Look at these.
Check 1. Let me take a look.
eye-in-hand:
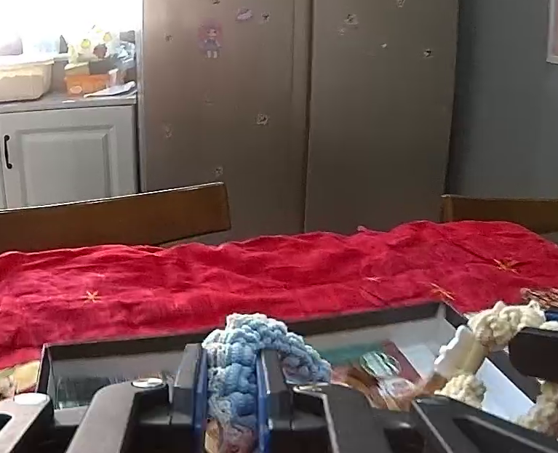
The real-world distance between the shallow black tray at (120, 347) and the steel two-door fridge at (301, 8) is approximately 1.19 m.
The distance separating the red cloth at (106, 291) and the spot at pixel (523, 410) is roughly 0.37 m.
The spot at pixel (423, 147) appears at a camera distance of 1.57 m.
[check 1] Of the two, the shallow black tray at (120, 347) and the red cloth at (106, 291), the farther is the red cloth.
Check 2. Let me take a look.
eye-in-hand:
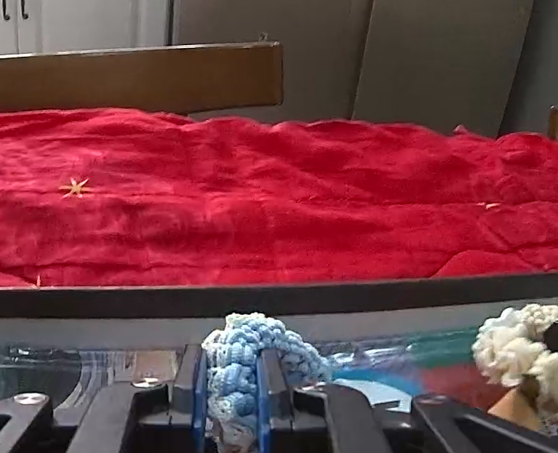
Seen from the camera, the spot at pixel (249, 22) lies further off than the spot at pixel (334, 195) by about 0.81 m.
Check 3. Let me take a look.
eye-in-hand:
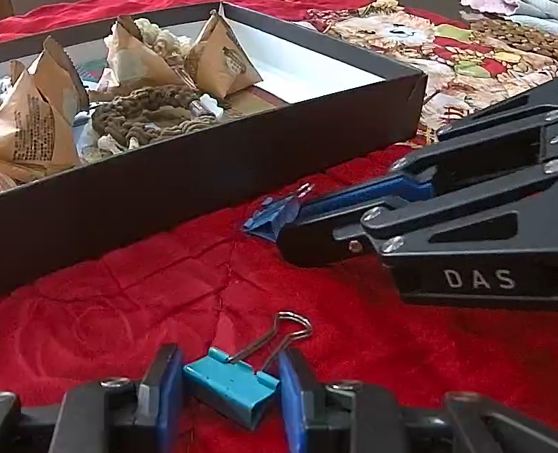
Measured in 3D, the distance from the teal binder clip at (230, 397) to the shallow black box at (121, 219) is 0.09 m.
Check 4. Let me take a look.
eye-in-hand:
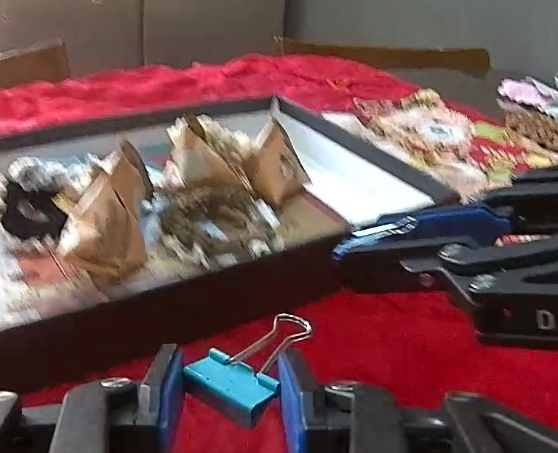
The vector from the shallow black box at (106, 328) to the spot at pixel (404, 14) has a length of 1.31 m.
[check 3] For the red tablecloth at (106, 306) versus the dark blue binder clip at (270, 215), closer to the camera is the red tablecloth.
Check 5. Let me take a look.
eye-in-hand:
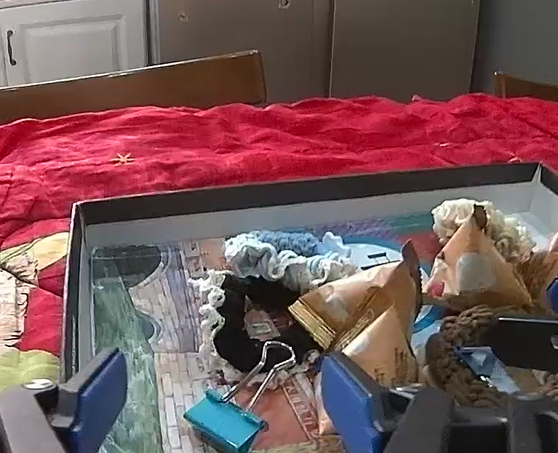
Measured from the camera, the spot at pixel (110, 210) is 0.28 m away.
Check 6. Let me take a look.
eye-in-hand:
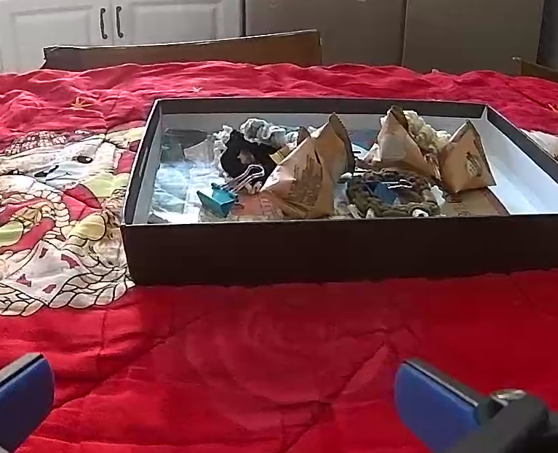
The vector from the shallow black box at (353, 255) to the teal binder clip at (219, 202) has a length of 0.10 m.
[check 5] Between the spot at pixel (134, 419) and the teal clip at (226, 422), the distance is 0.04 m.
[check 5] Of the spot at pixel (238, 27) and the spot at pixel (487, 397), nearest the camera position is the spot at pixel (487, 397).
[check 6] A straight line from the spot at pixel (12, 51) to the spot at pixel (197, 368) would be 1.88 m long.
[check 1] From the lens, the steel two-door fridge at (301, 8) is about 1.34 m away.
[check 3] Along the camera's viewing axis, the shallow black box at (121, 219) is 0.21 m out.
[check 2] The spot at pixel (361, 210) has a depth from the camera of 0.34 m.
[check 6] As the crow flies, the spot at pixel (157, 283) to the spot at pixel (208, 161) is 0.15 m.
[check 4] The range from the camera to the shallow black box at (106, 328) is 0.22 m.
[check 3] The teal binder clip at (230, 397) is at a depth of 0.15 m.
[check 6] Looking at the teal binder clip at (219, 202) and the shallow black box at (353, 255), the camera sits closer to the shallow black box.
